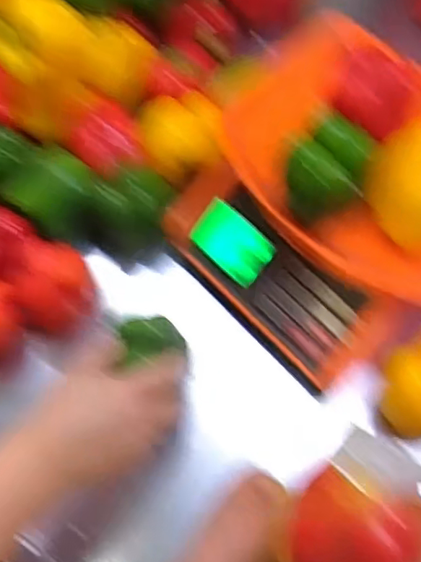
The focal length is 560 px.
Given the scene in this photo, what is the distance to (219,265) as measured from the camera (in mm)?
568

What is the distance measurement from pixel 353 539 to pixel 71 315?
0.377 meters

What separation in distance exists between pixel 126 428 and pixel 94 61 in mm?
425

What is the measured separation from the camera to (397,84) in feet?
1.455

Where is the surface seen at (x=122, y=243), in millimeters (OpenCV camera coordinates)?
(-96, -40, 610)

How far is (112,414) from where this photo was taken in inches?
16.11

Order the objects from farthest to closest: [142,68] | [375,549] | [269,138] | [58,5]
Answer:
1. [142,68]
2. [58,5]
3. [269,138]
4. [375,549]

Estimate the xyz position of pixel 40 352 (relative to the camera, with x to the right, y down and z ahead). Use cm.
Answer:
(-17.5, 7.4, 57.5)

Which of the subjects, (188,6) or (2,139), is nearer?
(2,139)

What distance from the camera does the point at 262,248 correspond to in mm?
554

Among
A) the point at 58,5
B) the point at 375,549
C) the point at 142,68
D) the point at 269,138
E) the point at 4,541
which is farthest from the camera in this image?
the point at 142,68

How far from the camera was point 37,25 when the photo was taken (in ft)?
1.887

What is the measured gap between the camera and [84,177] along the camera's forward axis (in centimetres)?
61.4

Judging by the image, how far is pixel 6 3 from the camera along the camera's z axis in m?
0.561

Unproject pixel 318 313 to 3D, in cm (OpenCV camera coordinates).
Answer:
(10.1, 3.1, 52.0)

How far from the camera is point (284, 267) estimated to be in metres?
0.541

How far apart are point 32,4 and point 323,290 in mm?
404

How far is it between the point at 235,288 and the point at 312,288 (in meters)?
0.081

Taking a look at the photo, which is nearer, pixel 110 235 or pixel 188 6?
pixel 110 235

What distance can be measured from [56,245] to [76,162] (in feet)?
0.366

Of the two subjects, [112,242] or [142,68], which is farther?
[142,68]

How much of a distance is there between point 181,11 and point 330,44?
0.713ft

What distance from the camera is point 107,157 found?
0.608 meters
